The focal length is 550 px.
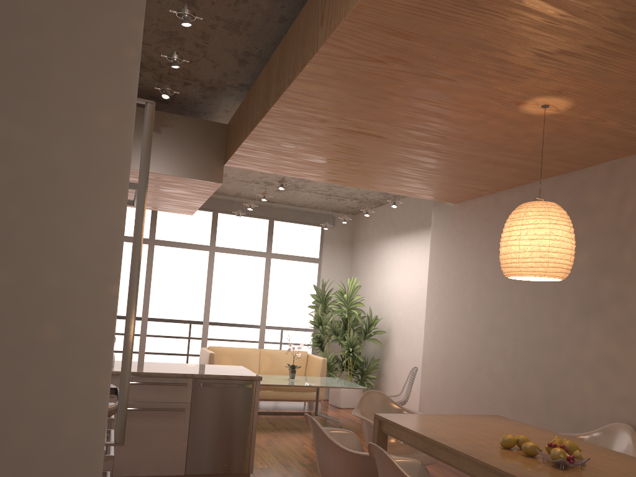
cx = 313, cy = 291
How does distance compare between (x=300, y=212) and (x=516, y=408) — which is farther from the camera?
(x=300, y=212)

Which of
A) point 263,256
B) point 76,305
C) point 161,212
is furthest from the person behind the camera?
point 263,256

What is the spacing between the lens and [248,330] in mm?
9774

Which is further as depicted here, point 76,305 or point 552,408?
point 552,408

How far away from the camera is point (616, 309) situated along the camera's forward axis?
13.2 feet

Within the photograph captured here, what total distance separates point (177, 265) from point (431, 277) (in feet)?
15.6

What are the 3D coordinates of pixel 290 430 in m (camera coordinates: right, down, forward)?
(-0.29, 1.71, 6.73)

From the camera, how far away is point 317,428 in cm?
320

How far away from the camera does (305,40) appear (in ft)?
9.94

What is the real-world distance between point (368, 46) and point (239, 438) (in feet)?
10.3

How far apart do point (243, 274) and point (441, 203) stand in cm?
443

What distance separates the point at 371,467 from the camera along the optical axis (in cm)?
310

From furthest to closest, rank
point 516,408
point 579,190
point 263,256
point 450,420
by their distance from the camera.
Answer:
point 263,256 > point 516,408 > point 579,190 > point 450,420

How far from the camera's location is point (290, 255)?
10.0 metres

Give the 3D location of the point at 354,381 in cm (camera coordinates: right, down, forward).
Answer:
(66, 144, 881)

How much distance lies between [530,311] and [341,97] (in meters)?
2.67

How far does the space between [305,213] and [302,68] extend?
710 cm

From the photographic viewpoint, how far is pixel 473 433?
3.30 metres

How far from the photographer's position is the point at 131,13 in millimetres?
927

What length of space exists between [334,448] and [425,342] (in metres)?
3.51

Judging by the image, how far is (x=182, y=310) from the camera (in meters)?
9.39

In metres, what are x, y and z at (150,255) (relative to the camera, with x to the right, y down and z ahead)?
(-2.74, -0.61, 9.21)

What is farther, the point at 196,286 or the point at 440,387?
the point at 196,286
